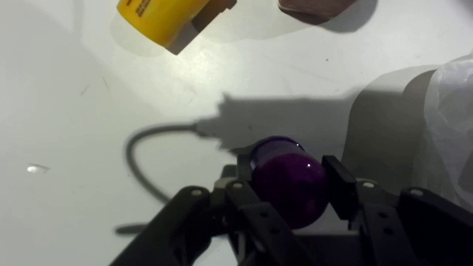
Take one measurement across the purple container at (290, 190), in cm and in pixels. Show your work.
True span ~ 6.4 cm
Edges: (253, 145), (323, 213)
Span in the image = sqrt((323 - 253)**2 + (213 - 145)**2) = 98 px
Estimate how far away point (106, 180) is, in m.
0.21
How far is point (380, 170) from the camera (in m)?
0.21
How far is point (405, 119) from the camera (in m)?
0.20
